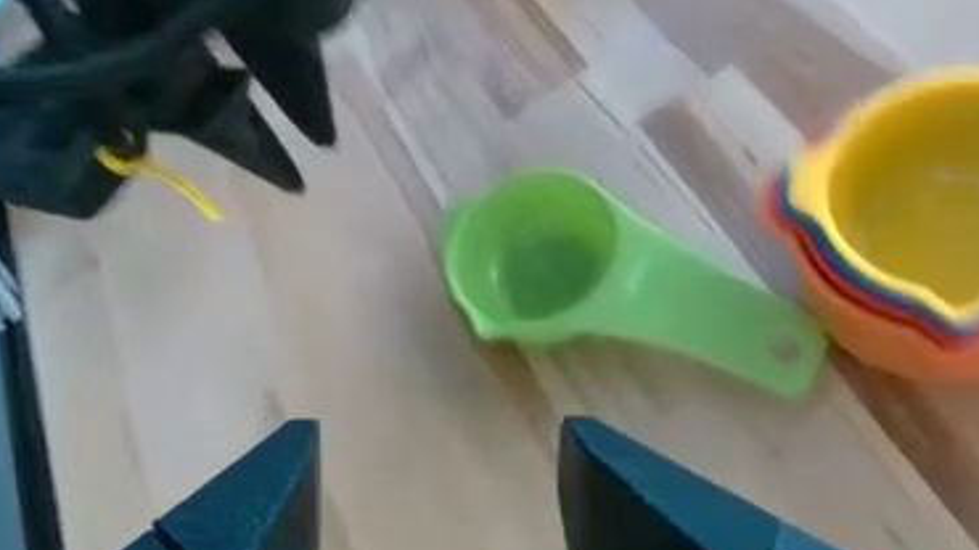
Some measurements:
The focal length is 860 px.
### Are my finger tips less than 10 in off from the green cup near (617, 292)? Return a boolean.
True

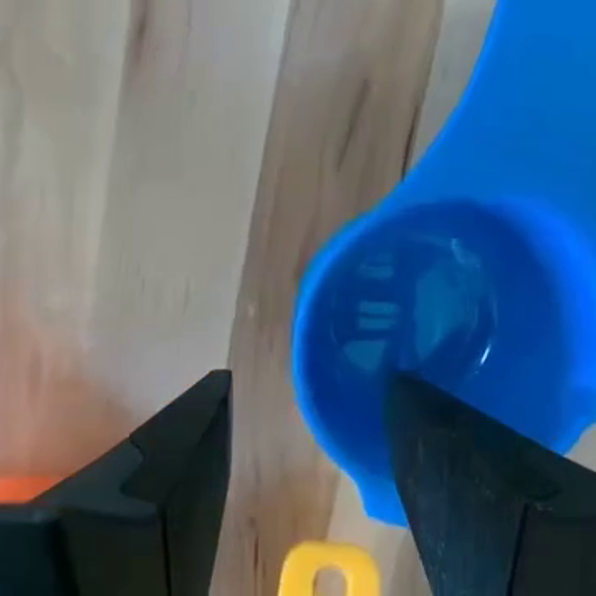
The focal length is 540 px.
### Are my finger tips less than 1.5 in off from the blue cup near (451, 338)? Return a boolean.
False

